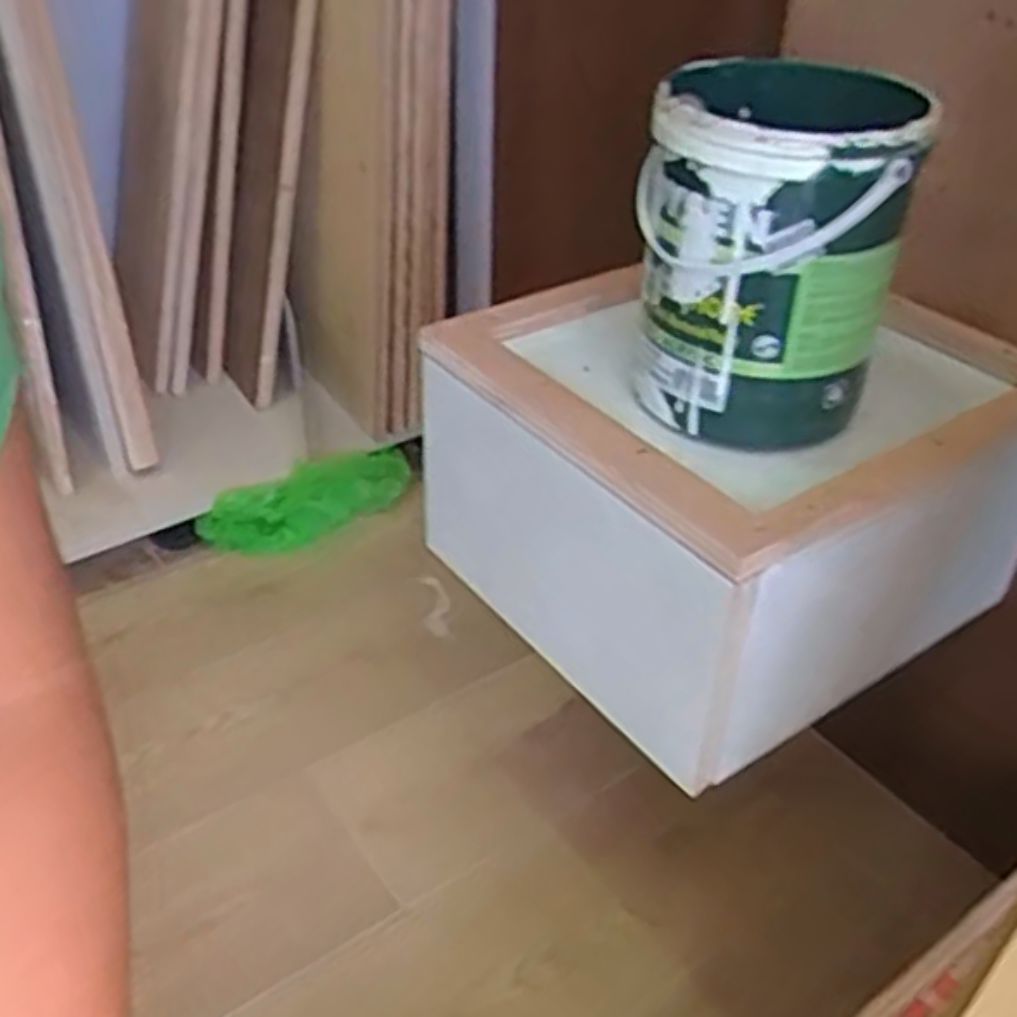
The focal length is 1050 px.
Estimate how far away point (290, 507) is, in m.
1.449
